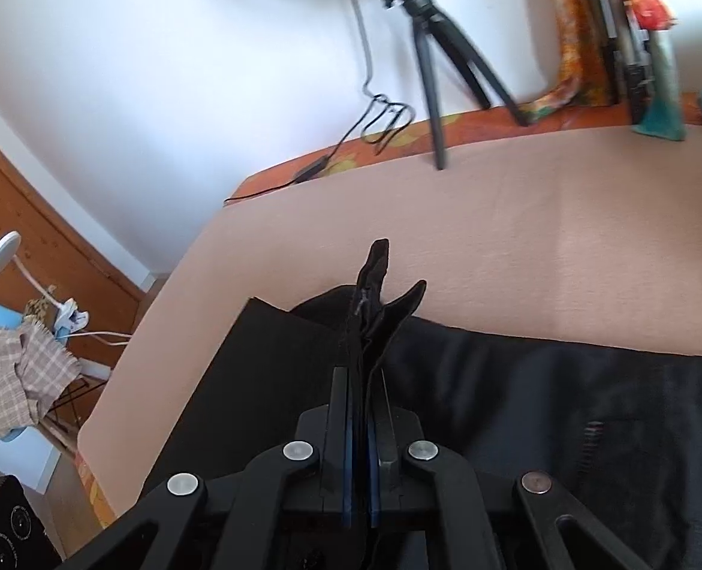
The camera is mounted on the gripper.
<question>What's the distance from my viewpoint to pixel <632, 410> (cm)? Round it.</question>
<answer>13 centimeters</answer>
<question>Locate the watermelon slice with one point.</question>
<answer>The camera can't see the watermelon slice from here.</answer>
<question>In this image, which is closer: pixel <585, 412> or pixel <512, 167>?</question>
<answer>Pixel <585, 412></answer>
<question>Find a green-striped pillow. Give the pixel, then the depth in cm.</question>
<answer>I can't answer that: there isn't a green-striped pillow in the photo.</answer>
